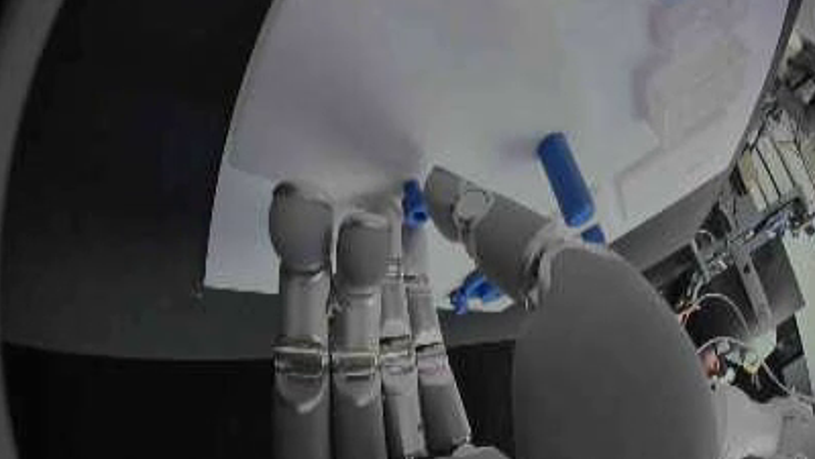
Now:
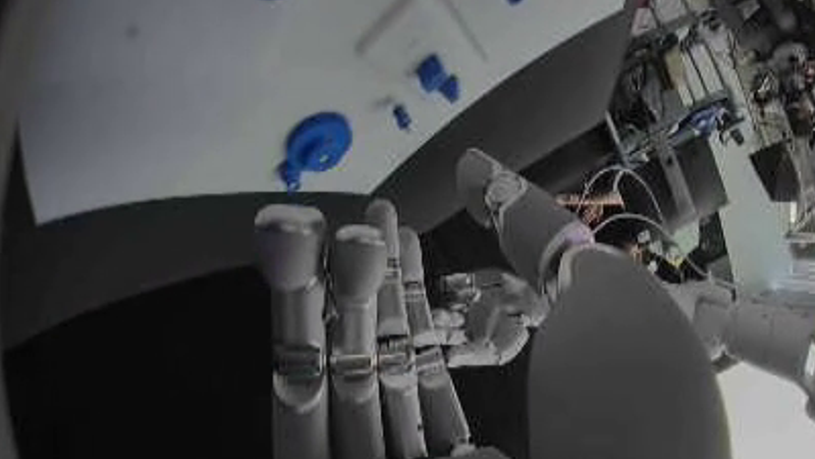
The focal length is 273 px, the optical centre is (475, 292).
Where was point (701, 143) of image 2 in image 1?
[776, 245]
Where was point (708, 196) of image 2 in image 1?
[784, 300]
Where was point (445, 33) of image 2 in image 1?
[606, 206]
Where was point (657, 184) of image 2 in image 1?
[738, 297]
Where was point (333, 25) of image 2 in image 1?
[540, 200]
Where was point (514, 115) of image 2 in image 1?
[627, 252]
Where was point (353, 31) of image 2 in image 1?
[550, 205]
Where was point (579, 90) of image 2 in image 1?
[679, 226]
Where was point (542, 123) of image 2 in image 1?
[645, 254]
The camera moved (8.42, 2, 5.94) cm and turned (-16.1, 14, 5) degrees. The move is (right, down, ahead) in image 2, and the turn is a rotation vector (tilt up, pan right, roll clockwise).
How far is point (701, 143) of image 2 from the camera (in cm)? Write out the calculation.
Match in image 1: (776, 245)
Lens distortion: too large to triangulate
Estimated depth: about 100.3 cm
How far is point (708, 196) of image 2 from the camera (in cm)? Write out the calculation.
Match in image 1: (784, 300)
Lens distortion: too large to triangulate
Estimated depth: about 103.6 cm
